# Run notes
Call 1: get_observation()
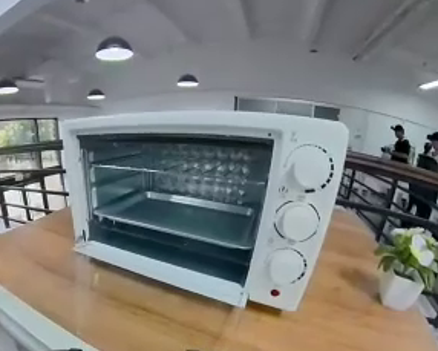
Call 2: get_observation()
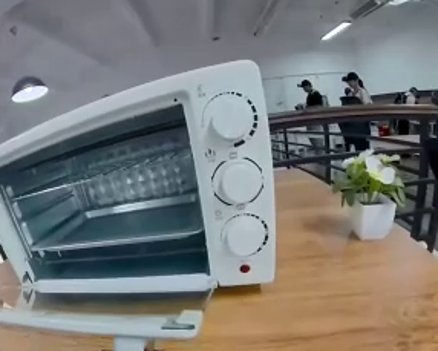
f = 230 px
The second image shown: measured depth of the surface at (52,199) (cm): 40
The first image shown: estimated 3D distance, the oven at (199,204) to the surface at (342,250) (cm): 41
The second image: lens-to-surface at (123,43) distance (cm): 463
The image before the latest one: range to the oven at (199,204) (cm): 56
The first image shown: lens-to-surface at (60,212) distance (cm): 62
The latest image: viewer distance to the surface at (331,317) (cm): 25
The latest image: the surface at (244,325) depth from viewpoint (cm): 24
